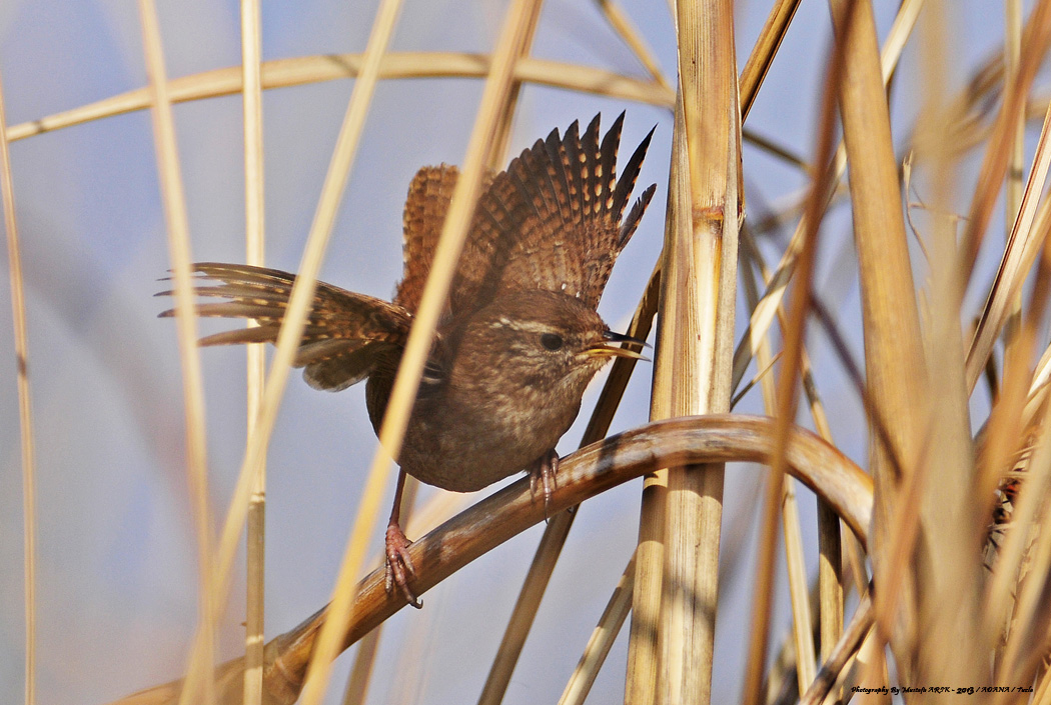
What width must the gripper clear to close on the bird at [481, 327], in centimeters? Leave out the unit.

8.2

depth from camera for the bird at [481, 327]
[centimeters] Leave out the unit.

23.1

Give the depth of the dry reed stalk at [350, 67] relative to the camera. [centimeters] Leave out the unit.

18.9

